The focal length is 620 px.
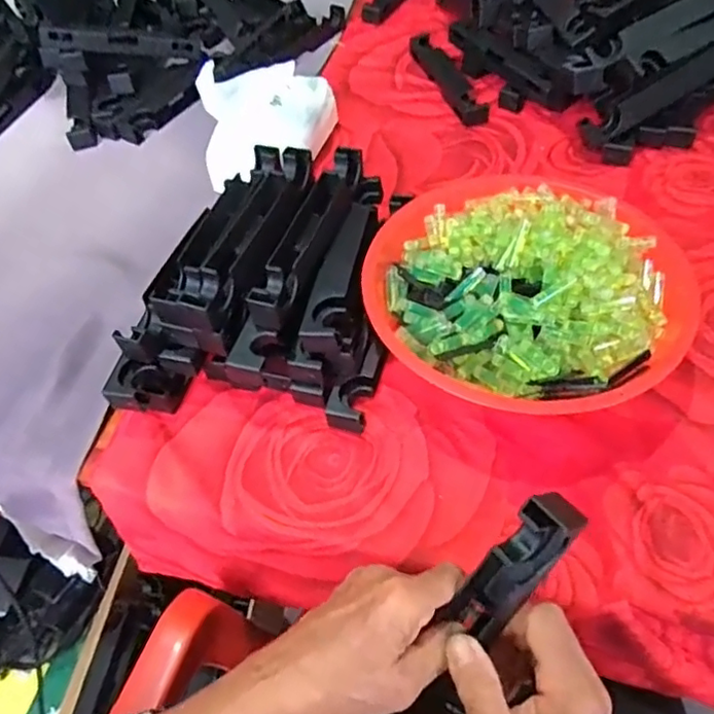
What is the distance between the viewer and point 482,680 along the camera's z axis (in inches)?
12.17

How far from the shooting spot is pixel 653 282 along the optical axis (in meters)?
0.495

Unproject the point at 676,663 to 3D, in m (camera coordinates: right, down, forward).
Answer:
(0.219, 0.209, 0.422)

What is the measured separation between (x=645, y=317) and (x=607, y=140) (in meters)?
0.280

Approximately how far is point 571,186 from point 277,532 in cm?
46.8

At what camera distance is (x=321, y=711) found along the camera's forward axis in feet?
0.971

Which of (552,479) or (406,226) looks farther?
(406,226)

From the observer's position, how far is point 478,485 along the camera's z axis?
1.521ft

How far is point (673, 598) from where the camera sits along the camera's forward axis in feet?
1.354

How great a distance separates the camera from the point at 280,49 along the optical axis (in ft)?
2.854

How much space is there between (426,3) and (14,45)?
58.8 cm

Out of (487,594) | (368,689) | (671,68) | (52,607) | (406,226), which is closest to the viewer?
(368,689)

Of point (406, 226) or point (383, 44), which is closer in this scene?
point (406, 226)

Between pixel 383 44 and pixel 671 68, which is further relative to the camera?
pixel 383 44

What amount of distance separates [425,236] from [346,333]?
0.122m

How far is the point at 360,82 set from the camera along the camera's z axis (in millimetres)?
815

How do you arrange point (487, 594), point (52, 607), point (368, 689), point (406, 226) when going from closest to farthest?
point (368, 689), point (487, 594), point (406, 226), point (52, 607)

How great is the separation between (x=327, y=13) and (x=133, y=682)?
90.4 cm

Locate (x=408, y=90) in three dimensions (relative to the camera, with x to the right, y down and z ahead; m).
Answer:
(0.067, -0.347, 0.801)

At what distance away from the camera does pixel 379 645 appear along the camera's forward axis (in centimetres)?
29.9

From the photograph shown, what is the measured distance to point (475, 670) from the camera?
0.311 meters

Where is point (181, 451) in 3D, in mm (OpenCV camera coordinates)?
(-141, 76, 497)

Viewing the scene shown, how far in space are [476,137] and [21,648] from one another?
888 mm
